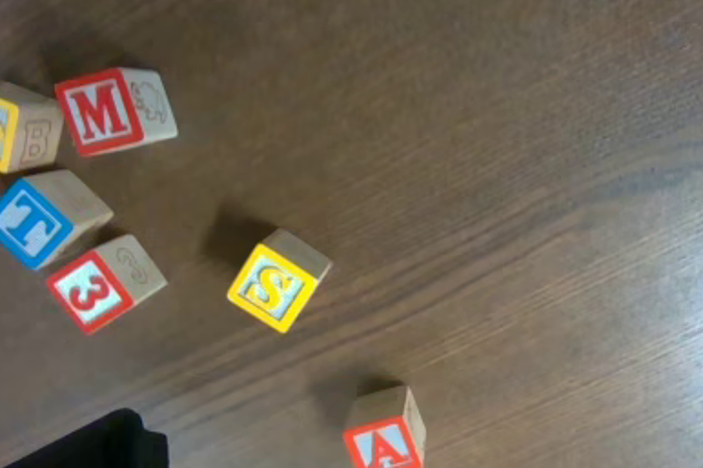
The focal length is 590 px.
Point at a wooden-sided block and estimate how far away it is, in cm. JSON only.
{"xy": [50, 208], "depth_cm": 25.1}
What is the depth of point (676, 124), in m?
0.27
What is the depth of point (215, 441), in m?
0.31
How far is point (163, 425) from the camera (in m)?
0.31
